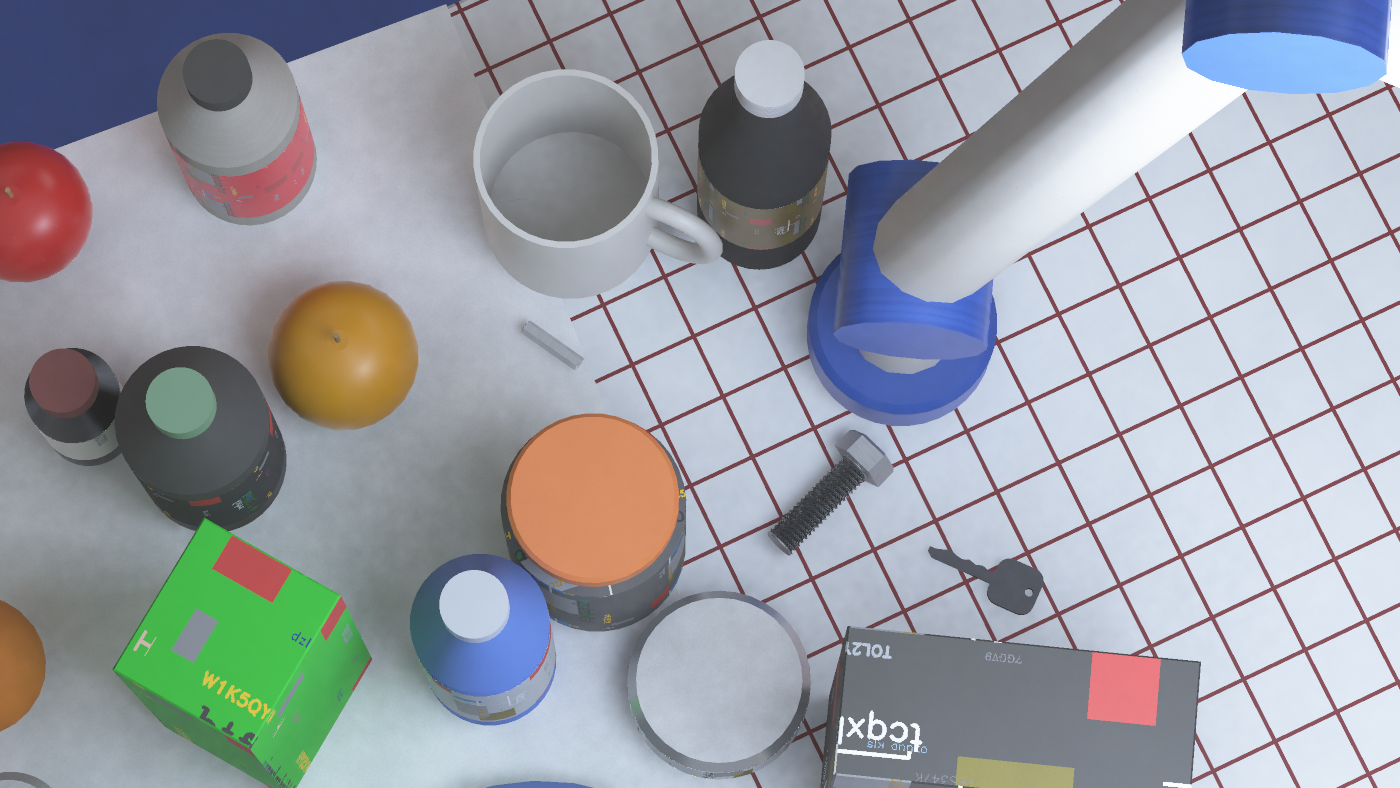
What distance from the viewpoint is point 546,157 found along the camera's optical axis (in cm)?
199.9

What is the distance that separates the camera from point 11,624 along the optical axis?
6.248 feet

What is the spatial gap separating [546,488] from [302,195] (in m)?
0.240

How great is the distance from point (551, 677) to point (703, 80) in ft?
0.997

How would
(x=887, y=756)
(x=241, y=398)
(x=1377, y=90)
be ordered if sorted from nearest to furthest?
(x=887, y=756) → (x=241, y=398) → (x=1377, y=90)

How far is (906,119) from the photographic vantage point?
2.010m

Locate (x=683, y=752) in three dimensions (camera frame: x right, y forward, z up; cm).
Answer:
(-0.8, 190.9, -16.5)

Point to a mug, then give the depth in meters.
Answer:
(577, 187), 1.996 meters

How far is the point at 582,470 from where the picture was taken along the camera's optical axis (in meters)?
1.841

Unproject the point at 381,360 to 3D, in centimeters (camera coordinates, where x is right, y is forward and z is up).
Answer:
(-14.8, 192.1, 1.6)

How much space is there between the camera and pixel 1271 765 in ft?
6.382

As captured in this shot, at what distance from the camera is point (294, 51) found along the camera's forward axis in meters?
2.918

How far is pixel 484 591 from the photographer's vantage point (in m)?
1.790

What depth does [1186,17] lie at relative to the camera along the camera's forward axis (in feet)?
4.521

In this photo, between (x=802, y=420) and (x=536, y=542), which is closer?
(x=536, y=542)

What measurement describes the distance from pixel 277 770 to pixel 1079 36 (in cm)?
53.3

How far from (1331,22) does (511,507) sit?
1.952 ft

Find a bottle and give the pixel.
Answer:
(201,438)

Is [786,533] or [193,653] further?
[786,533]
